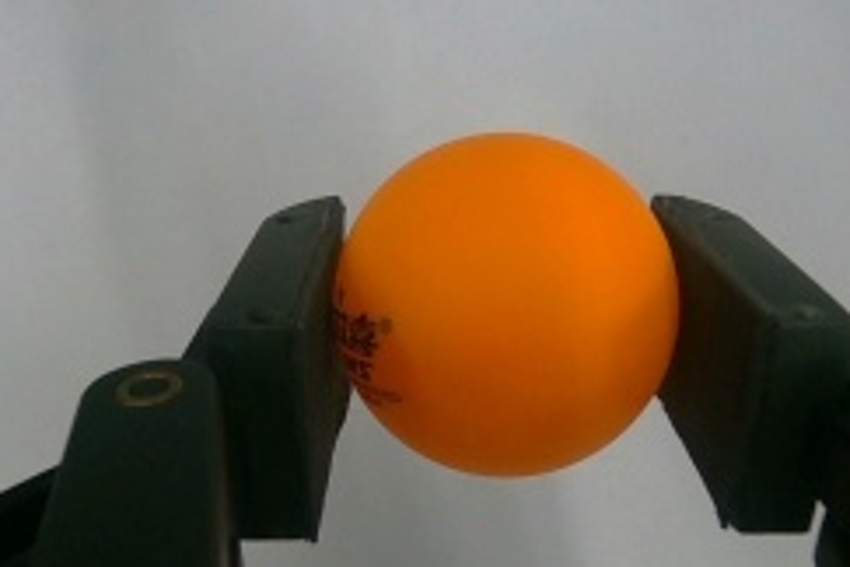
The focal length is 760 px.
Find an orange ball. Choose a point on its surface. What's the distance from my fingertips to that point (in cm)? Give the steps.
Where the fingertips would meet: at (503, 320), depth ≈ 11.2 cm
Orange ball: at (508, 267), depth ≈ 8.4 cm
Forward = object depth − fingertip depth = 8.4 − 11.2 = -2.8 cm
Right of the fingertips ≈ -0.2 cm
Down from the fingertips ≈ -0.7 cm
Straight-line distance = √(forward² + right² + down²) = √((-2.8)² + (-0.2)² + (-0.7)²) = 2.9 cm
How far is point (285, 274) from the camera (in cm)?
8.7
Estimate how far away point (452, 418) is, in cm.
8.8
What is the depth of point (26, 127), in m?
0.213
